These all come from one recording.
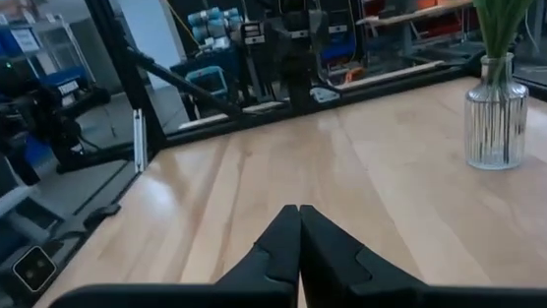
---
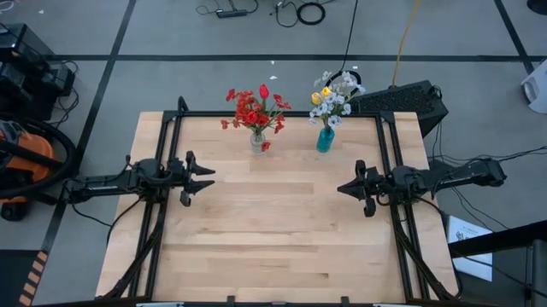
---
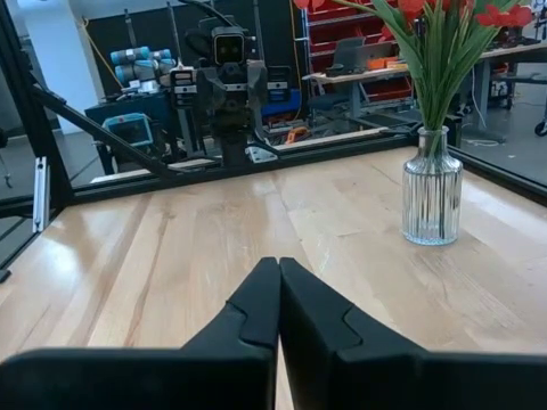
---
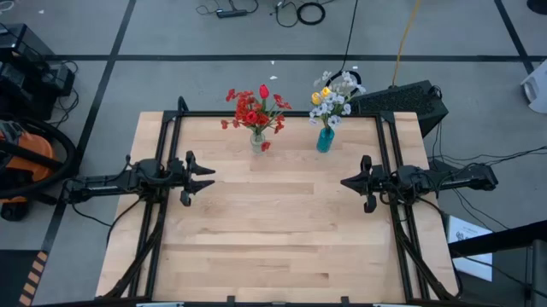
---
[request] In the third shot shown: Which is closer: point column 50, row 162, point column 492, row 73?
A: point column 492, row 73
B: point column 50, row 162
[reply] B
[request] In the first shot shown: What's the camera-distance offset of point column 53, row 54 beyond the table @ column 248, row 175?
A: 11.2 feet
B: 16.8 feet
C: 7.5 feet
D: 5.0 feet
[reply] A
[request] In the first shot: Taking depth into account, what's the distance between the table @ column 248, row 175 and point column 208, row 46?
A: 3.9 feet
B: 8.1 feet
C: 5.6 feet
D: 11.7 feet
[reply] B
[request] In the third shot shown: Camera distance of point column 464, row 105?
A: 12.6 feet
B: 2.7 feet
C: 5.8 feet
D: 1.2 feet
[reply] A
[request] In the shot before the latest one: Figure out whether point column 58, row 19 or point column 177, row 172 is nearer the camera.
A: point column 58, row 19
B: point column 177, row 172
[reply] B
